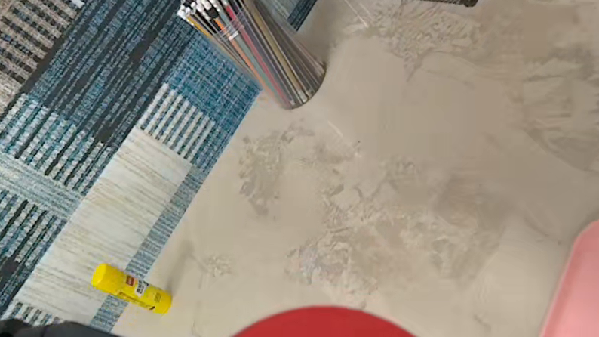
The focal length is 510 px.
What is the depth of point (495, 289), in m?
0.394
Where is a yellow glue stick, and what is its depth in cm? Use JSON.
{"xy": [130, 288], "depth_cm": 59.1}
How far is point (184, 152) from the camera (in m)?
0.776
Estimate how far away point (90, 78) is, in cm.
67.4
